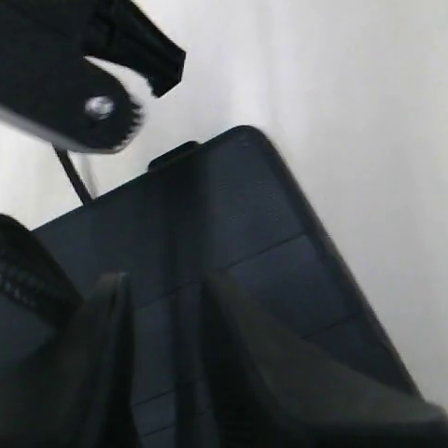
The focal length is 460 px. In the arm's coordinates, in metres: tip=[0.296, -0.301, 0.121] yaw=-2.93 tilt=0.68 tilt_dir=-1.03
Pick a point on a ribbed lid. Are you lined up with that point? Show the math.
Ribbed lid: at (256, 215)
Spot straight below the gripper: (229, 330)
Offset right in the image ≈ 0.020 m
Offset up in the image ≈ 0.051 m
Image right, in the arm's axes = (cos(yaw), sin(yaw)) = (cos(-2.93), sin(-2.93)) = (-0.978, -0.210)
Image up, in the arm's axes = (-sin(yaw), cos(yaw)) = (0.210, -0.978)
Move = offset right × image right + offset up × image up = 0.020 × (-0.978, -0.210) + 0.051 × (0.210, -0.978) = (-0.009, -0.054) m
Goal = tip + move = (0.296, -0.301) + (-0.009, -0.054) = (0.287, -0.355) m
Distance to move = √((-0.009)² + (-0.054)²) = 0.055 m
Lined up (within 0.02 m)? 0.055 ≥ 0.02, so no
